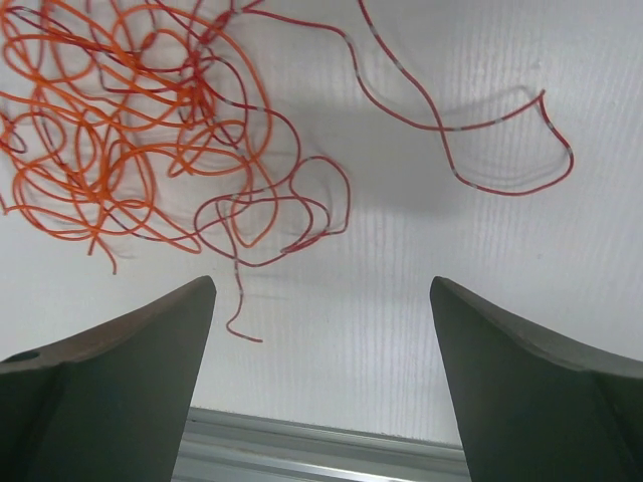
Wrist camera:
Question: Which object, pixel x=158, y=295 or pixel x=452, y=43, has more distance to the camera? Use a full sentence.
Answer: Ranking pixel x=158, y=295 and pixel x=452, y=43 by depth, the farther comes out as pixel x=158, y=295.

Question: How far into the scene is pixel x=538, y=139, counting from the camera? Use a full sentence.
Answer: Pixel x=538, y=139 lies at roughly 170 mm from the camera.

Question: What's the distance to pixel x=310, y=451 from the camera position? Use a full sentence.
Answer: The camera sees pixel x=310, y=451 at a depth of 280 mm.

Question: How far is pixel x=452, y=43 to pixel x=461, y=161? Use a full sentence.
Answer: A straight line from pixel x=452, y=43 to pixel x=461, y=161 would be 50 mm long.

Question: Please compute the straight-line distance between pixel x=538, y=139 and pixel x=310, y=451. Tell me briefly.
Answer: Straight-line distance, pixel x=538, y=139 to pixel x=310, y=451: 246 mm.

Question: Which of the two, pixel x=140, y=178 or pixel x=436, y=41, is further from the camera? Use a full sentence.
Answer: In this photo, of pixel x=140, y=178 and pixel x=436, y=41, the more distant one is pixel x=140, y=178.

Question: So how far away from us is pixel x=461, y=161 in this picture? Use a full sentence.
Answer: The distance between the camera and pixel x=461, y=161 comes out to 180 mm.

